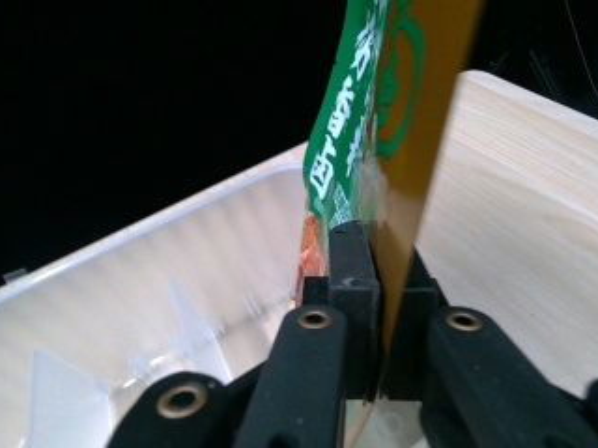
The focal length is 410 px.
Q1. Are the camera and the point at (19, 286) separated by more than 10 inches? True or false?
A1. false

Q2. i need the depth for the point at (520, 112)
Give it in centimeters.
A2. 35.5 centimeters

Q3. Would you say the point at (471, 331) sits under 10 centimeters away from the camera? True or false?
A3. true

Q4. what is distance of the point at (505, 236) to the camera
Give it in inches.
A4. 10.5 inches

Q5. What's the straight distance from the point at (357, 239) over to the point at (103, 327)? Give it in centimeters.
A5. 19.0 centimeters

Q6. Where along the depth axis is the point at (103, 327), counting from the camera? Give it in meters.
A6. 0.232 meters

